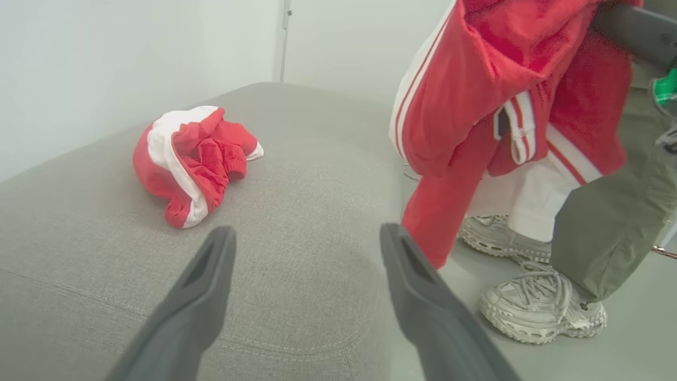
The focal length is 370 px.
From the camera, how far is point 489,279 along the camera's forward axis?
0.944 m

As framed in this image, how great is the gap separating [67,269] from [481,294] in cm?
82.7

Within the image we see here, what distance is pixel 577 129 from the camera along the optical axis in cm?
23.3

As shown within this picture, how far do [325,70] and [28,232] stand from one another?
1.253 metres

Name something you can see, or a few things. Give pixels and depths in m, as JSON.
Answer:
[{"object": "grey seat", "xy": [98, 253], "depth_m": 0.343}]

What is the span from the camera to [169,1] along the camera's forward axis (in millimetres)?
824

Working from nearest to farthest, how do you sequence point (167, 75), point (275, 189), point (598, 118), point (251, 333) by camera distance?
point (598, 118) < point (251, 333) < point (275, 189) < point (167, 75)

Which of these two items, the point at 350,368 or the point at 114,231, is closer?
the point at 350,368

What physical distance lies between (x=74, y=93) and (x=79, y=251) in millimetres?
461

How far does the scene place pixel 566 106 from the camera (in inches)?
9.10

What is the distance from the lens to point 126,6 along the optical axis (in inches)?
27.67

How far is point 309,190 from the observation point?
481mm

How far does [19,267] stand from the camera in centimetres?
32.9

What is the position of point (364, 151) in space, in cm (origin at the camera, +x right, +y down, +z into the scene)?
(4.5, -6.9, 64.8)

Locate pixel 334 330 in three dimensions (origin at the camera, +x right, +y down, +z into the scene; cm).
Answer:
(-0.4, 12.5, 32.7)

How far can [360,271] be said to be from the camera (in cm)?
38.9

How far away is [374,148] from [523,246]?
0.554m

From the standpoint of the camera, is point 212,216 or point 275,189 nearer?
point 212,216
